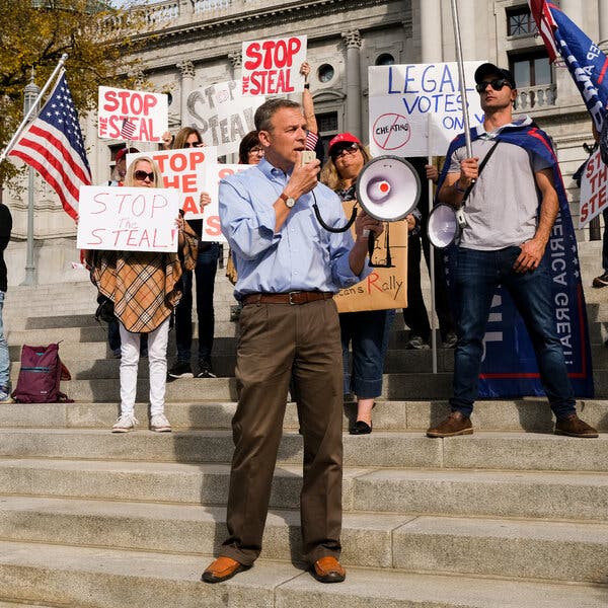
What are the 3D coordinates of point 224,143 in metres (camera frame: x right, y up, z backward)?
(-0.85, 1.72, -9.23)

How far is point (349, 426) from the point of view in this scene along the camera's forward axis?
5527 millimetres

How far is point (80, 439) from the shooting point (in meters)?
5.77

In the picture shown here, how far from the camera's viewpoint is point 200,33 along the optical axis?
40.4 meters

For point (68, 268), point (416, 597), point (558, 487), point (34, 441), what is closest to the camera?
point (416, 597)

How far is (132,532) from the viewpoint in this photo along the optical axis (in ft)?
14.7

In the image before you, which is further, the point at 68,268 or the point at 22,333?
the point at 68,268

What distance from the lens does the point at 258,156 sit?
6.75 metres

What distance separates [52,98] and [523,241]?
18.6 feet

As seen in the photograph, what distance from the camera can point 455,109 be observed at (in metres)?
7.14

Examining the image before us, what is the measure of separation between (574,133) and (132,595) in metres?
25.2

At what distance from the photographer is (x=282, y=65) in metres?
8.91

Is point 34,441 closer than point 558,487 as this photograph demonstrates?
No

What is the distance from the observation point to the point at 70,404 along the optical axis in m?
6.50

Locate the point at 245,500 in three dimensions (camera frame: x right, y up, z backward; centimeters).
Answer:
(-25, -86, -375)

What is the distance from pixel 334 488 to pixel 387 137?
13.5 ft

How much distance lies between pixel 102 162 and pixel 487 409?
4016cm

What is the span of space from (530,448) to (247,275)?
185cm

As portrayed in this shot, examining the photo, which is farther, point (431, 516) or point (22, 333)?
point (22, 333)

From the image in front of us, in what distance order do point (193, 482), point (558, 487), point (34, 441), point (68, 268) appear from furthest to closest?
point (68, 268) → point (34, 441) → point (193, 482) → point (558, 487)

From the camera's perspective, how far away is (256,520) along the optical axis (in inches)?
148

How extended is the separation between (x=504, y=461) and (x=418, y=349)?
2.35 meters

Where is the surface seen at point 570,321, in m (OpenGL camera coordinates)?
(1.66, -0.11, -5.36)
